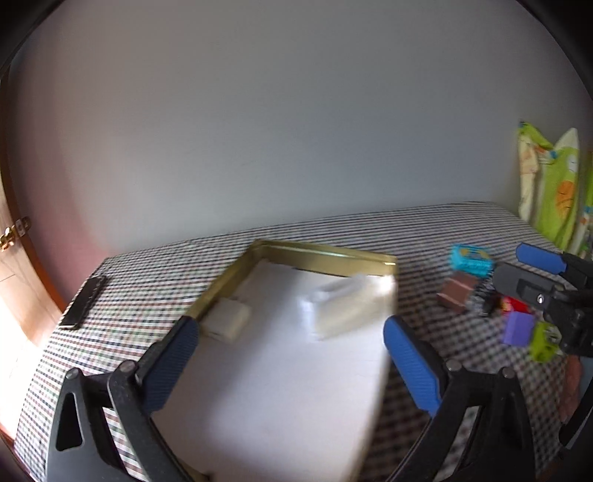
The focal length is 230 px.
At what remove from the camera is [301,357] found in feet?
0.663

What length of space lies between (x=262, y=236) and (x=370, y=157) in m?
0.275

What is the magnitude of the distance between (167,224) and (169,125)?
0.219 m

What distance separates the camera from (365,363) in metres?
0.186

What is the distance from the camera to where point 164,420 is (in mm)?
144

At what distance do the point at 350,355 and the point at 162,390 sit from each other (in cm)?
17.5

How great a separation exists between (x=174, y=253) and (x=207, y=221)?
101 mm

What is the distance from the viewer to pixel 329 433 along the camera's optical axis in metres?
0.135

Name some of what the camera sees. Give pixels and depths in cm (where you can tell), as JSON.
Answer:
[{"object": "gold-rimmed tray", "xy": [319, 256], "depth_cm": 29.7}, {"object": "white charger", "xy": [228, 321], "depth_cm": 22.5}, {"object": "clear plastic case", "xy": [345, 308]}, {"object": "dark flat bar", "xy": [83, 302]}]

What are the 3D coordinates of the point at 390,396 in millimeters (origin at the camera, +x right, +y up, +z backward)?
(87, -123, -157)

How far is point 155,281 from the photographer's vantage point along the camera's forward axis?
13.52 inches

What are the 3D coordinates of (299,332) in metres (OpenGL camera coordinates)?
(0.010, -0.081, -0.230)

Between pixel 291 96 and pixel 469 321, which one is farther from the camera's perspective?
pixel 291 96

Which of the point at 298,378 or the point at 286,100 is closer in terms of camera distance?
the point at 298,378

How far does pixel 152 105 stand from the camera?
0.321 metres

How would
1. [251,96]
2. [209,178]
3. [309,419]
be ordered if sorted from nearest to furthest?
[309,419]
[251,96]
[209,178]

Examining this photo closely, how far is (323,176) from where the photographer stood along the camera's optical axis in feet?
1.446

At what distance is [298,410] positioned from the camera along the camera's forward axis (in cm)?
15.6
